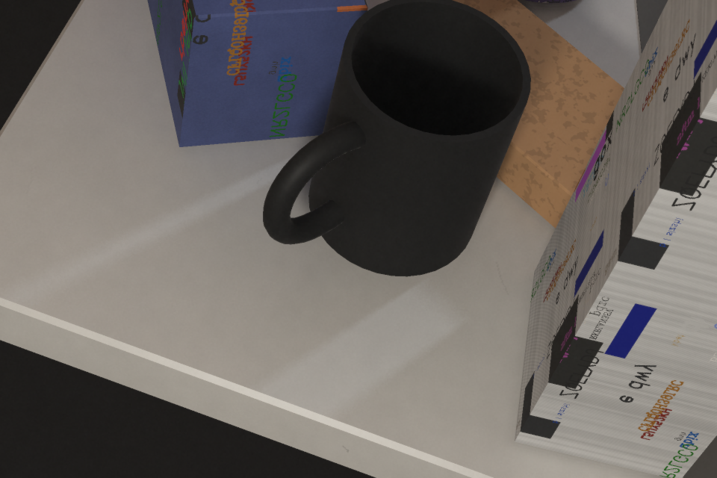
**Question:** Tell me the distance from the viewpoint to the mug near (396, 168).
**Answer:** The mug near (396, 168) sits about 0.511 meters away.

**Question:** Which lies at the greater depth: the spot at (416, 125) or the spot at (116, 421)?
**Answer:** The spot at (116, 421) is further.

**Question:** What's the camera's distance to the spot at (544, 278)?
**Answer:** The camera is 0.549 meters from the spot at (544, 278).

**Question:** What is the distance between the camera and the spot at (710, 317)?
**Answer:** It's 0.448 meters away.

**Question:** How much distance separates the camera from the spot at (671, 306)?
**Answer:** Close to 0.447 meters.

